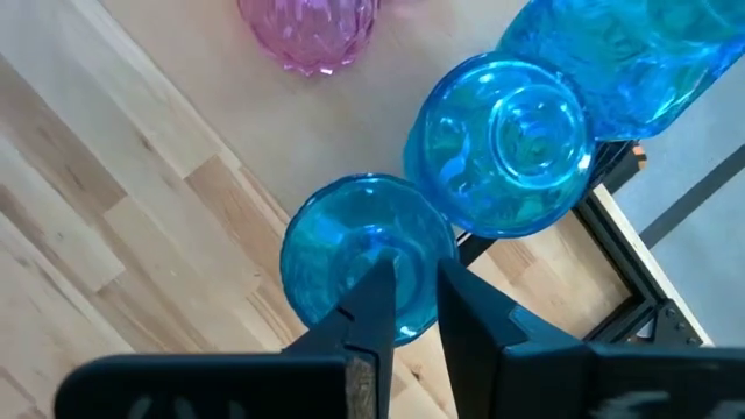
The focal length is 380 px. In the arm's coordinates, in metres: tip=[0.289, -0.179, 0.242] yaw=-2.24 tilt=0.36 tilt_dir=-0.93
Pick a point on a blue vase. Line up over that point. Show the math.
Blue vase: at (643, 51)
Where the gripper would land: (416, 273)
Gap right in the image ~ 0.074 m
Gap up in the image ~ 0.069 m
Image right, in the arm's axes = (cos(yaw), sin(yaw)) = (cos(-2.24), sin(-2.24)) = (-0.620, -0.784)
Image up, in the arm's axes = (-sin(yaw), cos(yaw)) = (0.784, -0.620)
Move = gap right * image right + gap up * image up = 0.074 * (-0.620, -0.784) + 0.069 * (0.784, -0.620) = (0.008, -0.101) m
New position = tip + move = (0.289, -0.179) + (0.008, -0.101) = (0.297, -0.280) m
Distance to move = sqrt(0.008**2 + (-0.101)**2) = 0.101 m
Lined up before moving (within 0.02 m)? 0.101 >= 0.02, so no
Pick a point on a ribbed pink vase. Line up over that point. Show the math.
Ribbed pink vase: at (311, 33)
Where the gripper would land: (416, 273)
Gap right in the image ~ -0.035 m
Gap up in the image ~ 0.095 m
Image right, in the arm's axes = (cos(yaw), sin(yaw)) = (cos(-2.24), sin(-2.24)) = (-0.620, -0.784)
Image up, in the arm's axes = (-sin(yaw), cos(yaw)) = (0.784, -0.620)
Move = gap right * image right + gap up * image up = -0.035 * (-0.620, -0.784) + 0.095 * (0.784, -0.620) = (0.096, -0.031) m
New position = tip + move = (0.289, -0.179) + (0.096, -0.031) = (0.385, -0.210) m
Distance to move = sqrt(0.096**2 + (-0.031)**2) = 0.101 m
Lined up before moving (within 0.02 m)? 0.101 >= 0.02, so no
